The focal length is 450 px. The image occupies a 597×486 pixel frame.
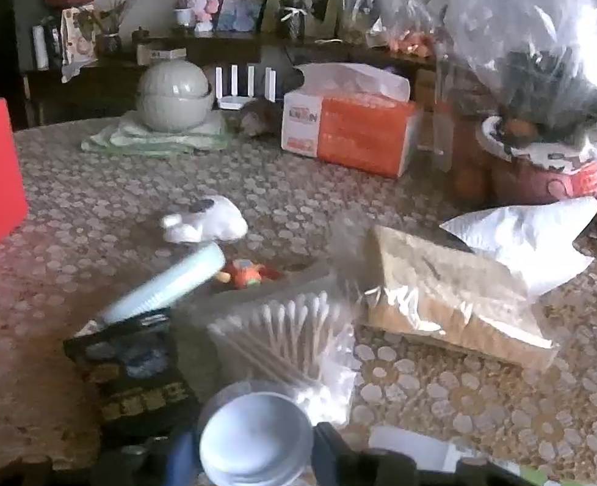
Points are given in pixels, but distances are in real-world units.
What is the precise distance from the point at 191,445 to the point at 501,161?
1.211 ft

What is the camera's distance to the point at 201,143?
1.602 feet

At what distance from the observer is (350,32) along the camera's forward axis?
1.551 meters

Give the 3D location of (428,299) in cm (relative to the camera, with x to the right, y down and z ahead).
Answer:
(6.6, 2.7, 22.4)

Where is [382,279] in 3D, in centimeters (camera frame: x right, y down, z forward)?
(4.4, 1.8, 23.4)

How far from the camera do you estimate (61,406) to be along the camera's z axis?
18.6 cm

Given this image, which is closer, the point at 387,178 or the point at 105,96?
the point at 387,178

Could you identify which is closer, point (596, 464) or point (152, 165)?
point (596, 464)

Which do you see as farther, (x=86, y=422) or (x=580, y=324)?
(x=580, y=324)

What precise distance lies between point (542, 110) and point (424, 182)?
0.149 m

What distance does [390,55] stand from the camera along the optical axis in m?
1.497

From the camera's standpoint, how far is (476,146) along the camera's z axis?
1.332 ft

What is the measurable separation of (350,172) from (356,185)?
0.031 m

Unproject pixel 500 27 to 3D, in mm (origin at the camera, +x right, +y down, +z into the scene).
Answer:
(170, -187, 326)

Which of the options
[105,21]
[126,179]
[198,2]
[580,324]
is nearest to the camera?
[580,324]

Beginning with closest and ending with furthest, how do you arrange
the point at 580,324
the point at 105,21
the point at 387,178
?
the point at 580,324 → the point at 387,178 → the point at 105,21

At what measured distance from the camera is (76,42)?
2022 millimetres

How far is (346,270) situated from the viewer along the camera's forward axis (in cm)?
26.1

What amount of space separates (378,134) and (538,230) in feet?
0.588

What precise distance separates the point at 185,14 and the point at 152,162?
171.0cm

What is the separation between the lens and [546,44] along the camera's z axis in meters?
0.303

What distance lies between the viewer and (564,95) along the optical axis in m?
0.328

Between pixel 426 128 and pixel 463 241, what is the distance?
0.165m
